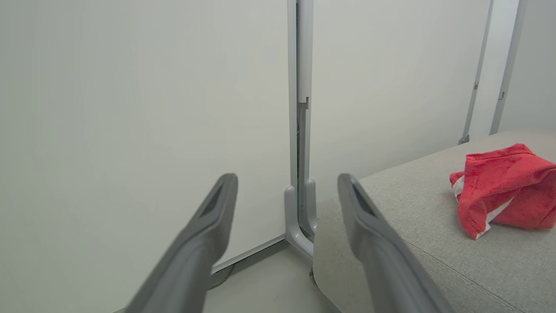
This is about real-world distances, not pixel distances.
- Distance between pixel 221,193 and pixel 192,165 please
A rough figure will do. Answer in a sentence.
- I'd say 55 cm.
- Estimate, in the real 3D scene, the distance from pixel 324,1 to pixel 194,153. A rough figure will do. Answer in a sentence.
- I get 51 cm.
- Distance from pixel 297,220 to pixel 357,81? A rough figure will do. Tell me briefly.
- Looks like 48 cm.
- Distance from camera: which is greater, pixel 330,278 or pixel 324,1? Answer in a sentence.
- My answer is pixel 324,1.
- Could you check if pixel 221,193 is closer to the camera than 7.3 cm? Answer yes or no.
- no
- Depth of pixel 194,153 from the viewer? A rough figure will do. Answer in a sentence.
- It's about 61 cm away.
